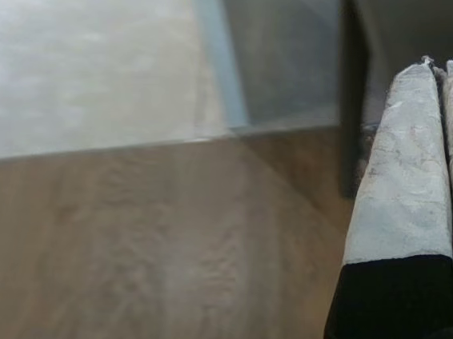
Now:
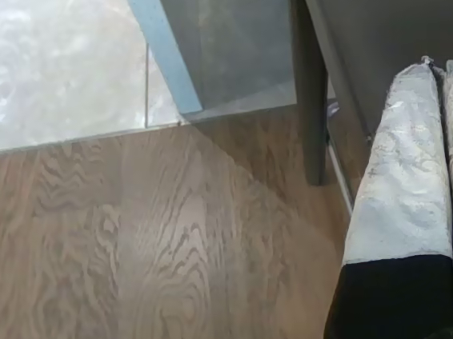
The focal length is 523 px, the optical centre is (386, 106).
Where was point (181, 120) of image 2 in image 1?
[229, 133]
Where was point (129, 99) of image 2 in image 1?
[184, 113]
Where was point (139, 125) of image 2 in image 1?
[191, 136]
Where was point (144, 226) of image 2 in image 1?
[192, 224]
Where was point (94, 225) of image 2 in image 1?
[148, 220]
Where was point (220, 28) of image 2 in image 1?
[268, 55]
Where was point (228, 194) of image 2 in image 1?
[267, 201]
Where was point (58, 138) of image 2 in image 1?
[121, 143]
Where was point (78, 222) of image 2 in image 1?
[134, 217]
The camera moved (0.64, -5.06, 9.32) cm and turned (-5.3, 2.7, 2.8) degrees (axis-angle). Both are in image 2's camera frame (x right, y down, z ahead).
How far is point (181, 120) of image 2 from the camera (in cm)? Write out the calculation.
Same point in image 1: (229, 133)
Lens distortion: small
Corrected for the turn = (229, 133) rotated by (5.3, -2.7, -2.8) degrees = (202, 93)
Disparity in y = 93 - 120 = -27 px
Pixels from centre = 93 - 106 = -13 px
Depth = (focal length * move down - pixels from centre * move ahead) / disparity = (523 * (-5.06) - (-13) * 9.32) / (-27) = (-2646.38 - (-121.16)) / (-27) = -2525.22 / (-27) = 93.5 cm
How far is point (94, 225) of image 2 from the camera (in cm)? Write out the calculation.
Same point in image 1: (148, 220)
Lens distortion: small
Corrected for the turn = (148, 220) rotated by (5.3, -2.7, -2.8) degrees = (127, 184)
Disparity in y = 184 - 225 = -41 px
Pixels from centre = 184 - 106 = 78 px
Depth = (focal length * move down - pixels from centre * move ahead) / disparity = (523 * (-5.06) - 78 * 9.32) / (-41) = (-2646.38 - 726.96) / (-41) = -3373.34 / (-41) = 82.3 cm
